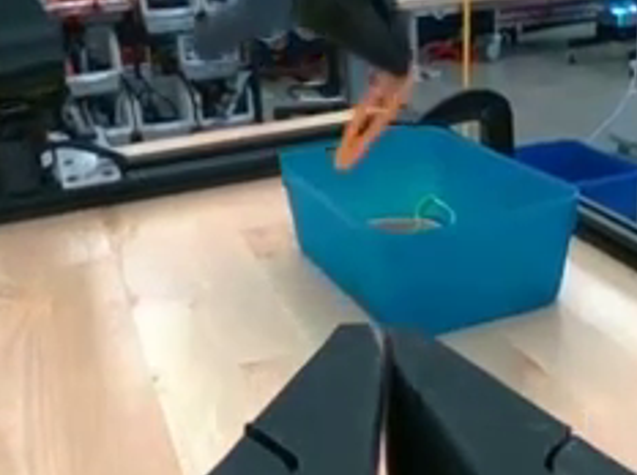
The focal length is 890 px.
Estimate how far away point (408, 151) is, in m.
0.64
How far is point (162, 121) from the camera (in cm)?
235.9
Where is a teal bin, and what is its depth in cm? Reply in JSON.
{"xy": [430, 252], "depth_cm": 47.1}
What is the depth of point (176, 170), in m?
0.76
